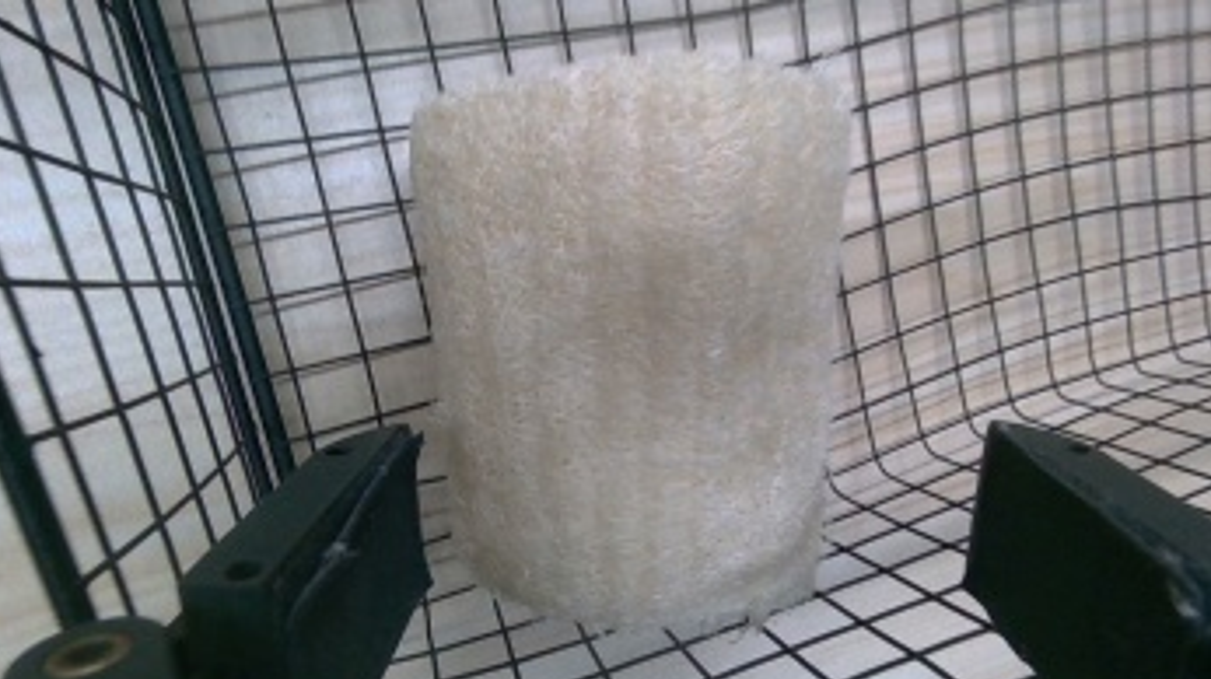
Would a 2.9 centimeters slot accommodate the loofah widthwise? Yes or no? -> no
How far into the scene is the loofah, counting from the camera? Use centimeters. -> about 9.2 centimeters
